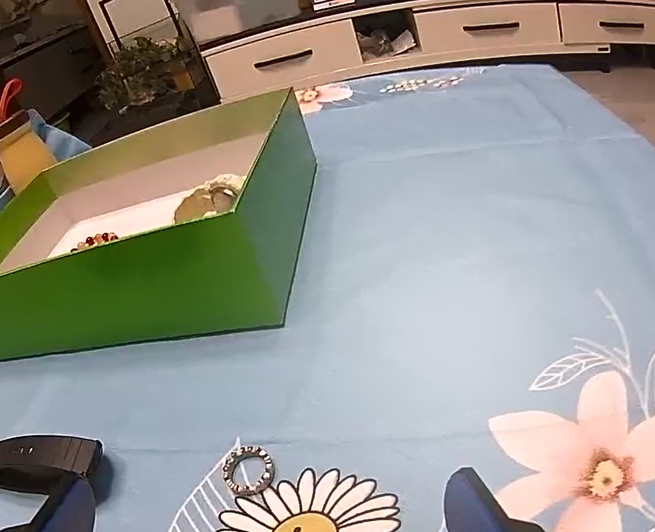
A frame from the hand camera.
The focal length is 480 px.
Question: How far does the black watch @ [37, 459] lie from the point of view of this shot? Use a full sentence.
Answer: The camera sees the black watch @ [37, 459] at a depth of 0.18 metres.

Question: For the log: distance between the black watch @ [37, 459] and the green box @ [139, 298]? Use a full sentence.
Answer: The real-world distance between the black watch @ [37, 459] and the green box @ [139, 298] is approximately 0.11 metres.

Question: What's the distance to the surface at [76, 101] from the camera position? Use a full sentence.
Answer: The range from the camera to the surface at [76, 101] is 3.25 metres.

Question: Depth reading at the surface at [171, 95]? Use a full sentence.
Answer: The surface at [171, 95] is at a depth of 1.95 metres.

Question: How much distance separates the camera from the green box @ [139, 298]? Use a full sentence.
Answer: Looking through the camera, the green box @ [139, 298] is about 0.25 metres away.

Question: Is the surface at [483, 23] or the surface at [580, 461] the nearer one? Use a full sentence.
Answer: Between the surface at [483, 23] and the surface at [580, 461], the one that comes first in depth is the surface at [580, 461].

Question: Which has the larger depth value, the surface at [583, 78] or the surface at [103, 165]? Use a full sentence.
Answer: Of the pair the surface at [583, 78] and the surface at [103, 165], the one farther out is the surface at [583, 78].

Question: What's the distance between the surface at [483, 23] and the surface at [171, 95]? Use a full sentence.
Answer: The estimated distance from the surface at [171, 95] to the surface at [483, 23] is 1.33 metres.

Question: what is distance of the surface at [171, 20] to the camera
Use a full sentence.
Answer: The surface at [171, 20] appears at a camera distance of 1.96 metres.

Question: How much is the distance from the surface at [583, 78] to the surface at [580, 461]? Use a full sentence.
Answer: Measured in 3D, the distance from the surface at [583, 78] to the surface at [580, 461] is 2.07 metres.

